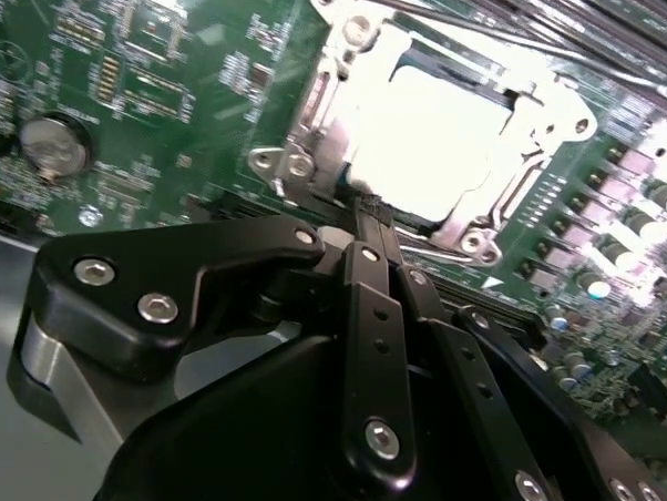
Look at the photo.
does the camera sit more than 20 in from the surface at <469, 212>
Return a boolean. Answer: False
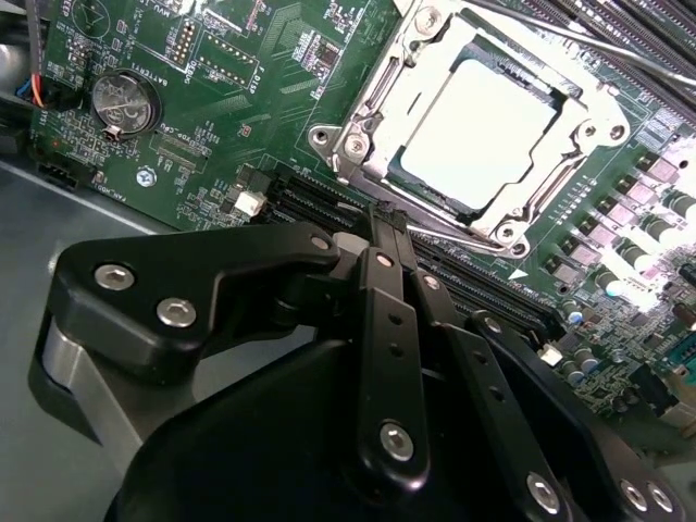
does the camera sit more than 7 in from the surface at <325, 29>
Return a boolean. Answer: False
